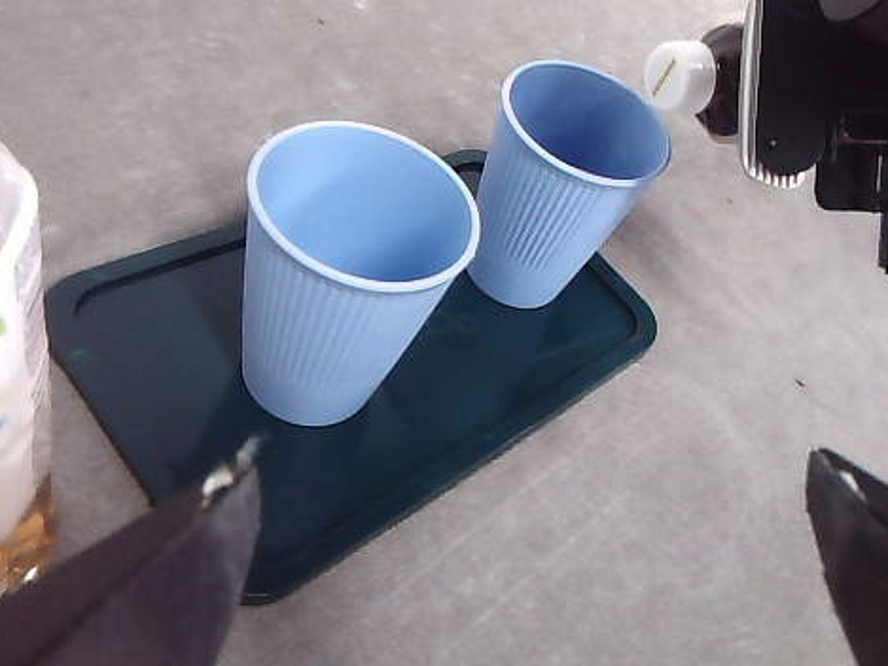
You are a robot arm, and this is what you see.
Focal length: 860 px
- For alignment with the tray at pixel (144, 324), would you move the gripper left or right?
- left
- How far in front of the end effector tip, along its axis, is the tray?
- approx. 232 mm
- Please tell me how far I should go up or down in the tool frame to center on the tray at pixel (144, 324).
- down by 78 mm
